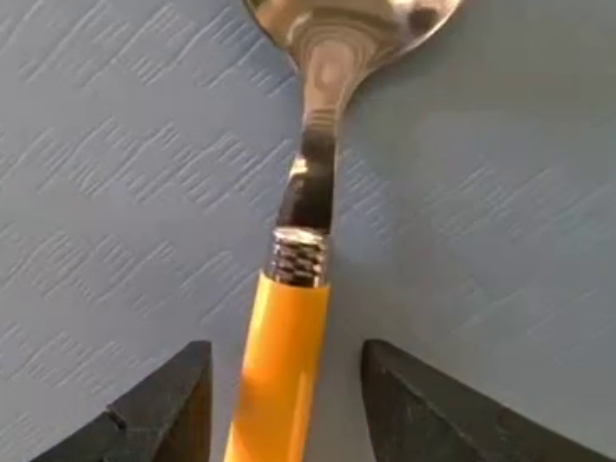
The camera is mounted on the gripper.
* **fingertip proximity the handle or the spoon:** handle
